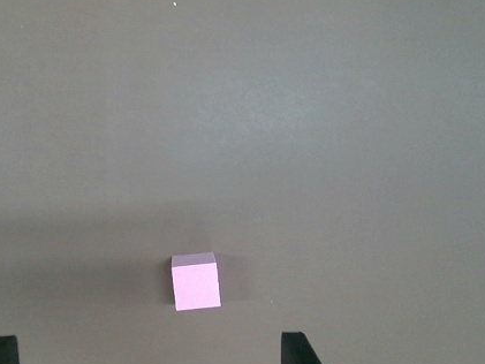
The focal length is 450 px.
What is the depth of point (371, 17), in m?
0.621
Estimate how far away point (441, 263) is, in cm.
64.4
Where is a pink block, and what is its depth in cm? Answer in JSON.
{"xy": [194, 270], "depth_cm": 59.4}
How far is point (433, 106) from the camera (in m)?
0.628
